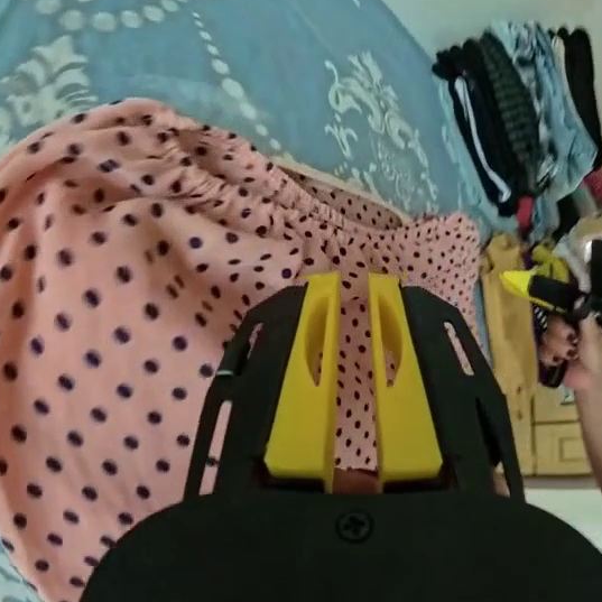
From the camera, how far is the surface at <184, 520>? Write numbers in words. Fifty-one millimetres.
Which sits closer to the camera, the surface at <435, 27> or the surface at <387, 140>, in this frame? The surface at <387, 140>.
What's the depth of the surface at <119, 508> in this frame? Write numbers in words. One hundred thirty-three millimetres.
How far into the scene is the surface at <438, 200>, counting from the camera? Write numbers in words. Five hundred eighty-seven millimetres.
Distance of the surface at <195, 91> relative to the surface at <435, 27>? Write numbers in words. Nine hundred twenty-three millimetres.
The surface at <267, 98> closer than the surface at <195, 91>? No.
